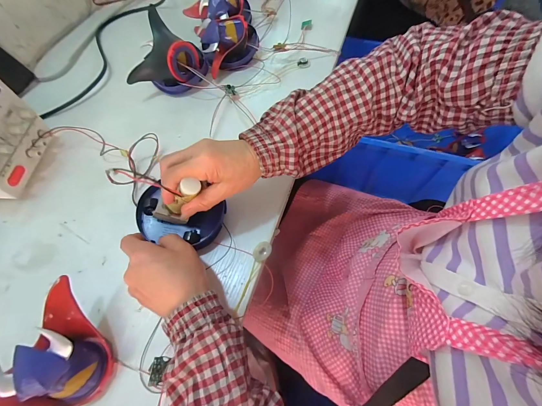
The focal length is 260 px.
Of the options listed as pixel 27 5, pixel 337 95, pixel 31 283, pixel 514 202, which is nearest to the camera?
pixel 514 202

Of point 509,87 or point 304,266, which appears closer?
point 509,87

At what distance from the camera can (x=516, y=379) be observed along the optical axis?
0.161 meters

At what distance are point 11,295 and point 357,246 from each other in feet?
1.710

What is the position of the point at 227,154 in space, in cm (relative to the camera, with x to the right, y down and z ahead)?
(-4.5, -5.0, 26.8)

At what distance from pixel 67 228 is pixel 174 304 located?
23.2 centimetres

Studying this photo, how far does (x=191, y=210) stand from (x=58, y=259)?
0.667ft

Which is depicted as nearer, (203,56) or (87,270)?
(87,270)

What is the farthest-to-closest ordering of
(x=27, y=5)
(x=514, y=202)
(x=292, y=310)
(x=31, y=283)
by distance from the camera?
1. (x=27, y=5)
2. (x=292, y=310)
3. (x=31, y=283)
4. (x=514, y=202)

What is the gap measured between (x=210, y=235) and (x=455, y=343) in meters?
0.263

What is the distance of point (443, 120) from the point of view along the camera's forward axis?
0.279m

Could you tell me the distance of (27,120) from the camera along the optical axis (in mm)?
376

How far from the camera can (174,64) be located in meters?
0.433

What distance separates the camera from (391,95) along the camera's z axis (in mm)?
296

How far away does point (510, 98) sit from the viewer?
227mm

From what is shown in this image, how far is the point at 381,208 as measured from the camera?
519mm

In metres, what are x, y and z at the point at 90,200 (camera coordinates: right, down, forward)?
(-0.262, -0.003, 0.375)

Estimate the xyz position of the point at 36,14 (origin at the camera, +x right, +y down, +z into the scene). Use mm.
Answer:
(-467, -377, 515)

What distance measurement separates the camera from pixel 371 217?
1.696 feet

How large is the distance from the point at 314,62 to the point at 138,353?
1.795 ft

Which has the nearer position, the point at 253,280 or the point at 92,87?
the point at 253,280

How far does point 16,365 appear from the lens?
22.5 cm

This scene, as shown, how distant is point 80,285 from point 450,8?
1055 mm
